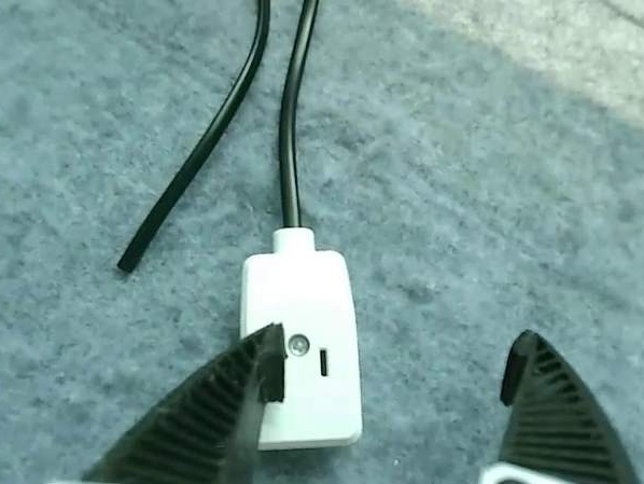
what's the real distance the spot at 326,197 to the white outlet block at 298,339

~5.7 cm.

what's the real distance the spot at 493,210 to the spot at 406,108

~5.0 cm.

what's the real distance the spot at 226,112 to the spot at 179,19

~4.5 cm.

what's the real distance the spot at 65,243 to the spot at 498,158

~15.4 cm.

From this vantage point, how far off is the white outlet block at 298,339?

~13.6 cm.

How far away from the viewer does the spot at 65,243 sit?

~16.1 cm.

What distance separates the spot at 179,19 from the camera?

~18.3 cm.

